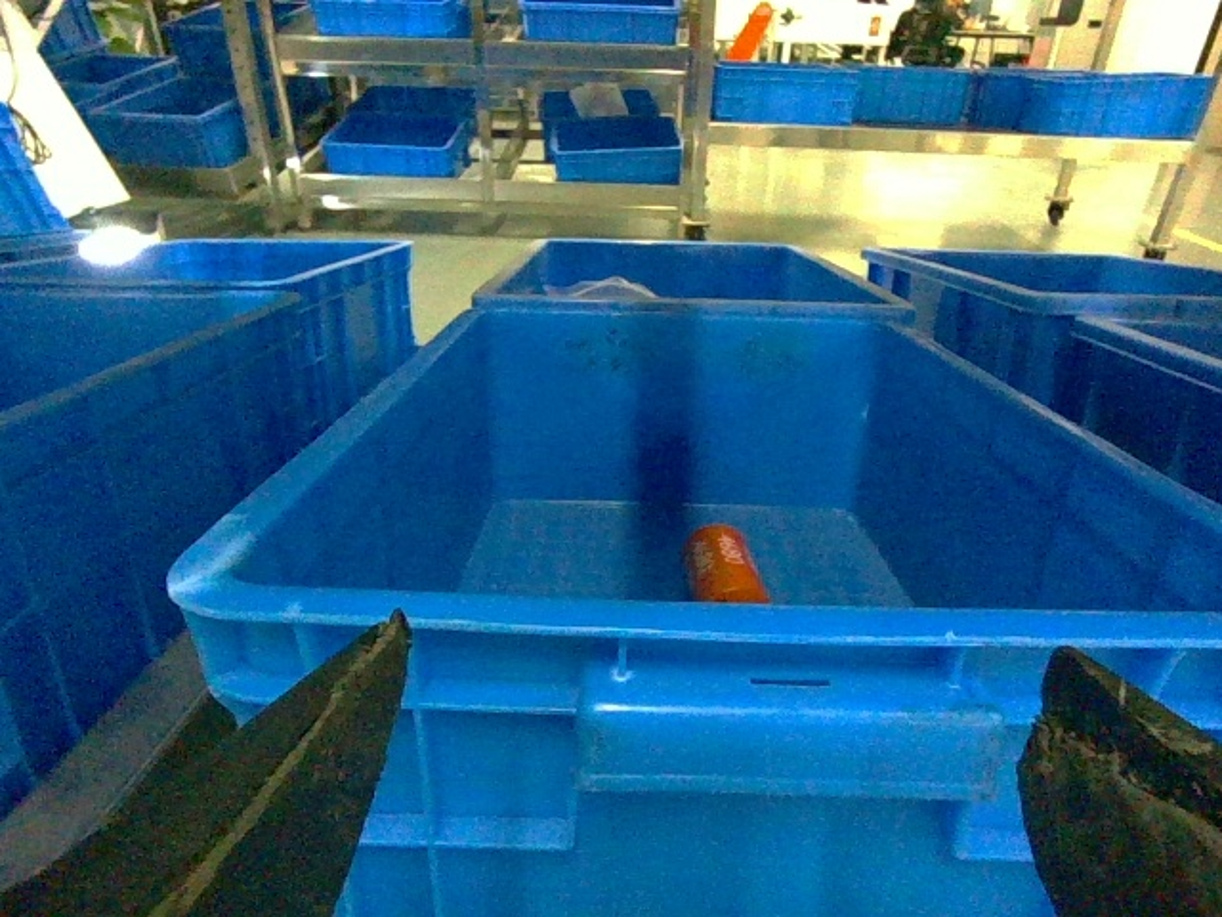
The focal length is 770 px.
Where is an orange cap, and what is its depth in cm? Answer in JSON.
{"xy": [722, 574], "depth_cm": 45.6}
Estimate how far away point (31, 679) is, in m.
0.326
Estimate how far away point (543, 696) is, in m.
0.194
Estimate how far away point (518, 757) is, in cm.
20.5
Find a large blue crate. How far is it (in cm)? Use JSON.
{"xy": [804, 755], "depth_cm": 18.5}
